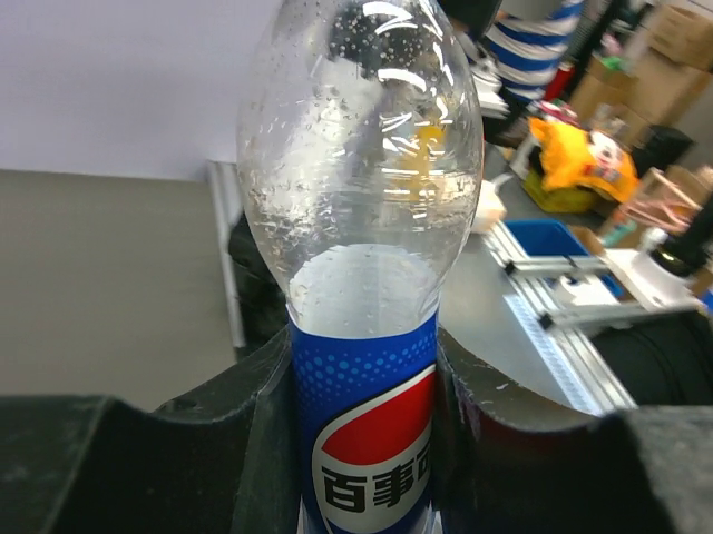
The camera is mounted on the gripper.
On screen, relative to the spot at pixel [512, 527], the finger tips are higher.
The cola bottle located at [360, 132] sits 0.08 metres from the gripper's fingertips.
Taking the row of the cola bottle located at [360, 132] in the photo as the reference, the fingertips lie below it.
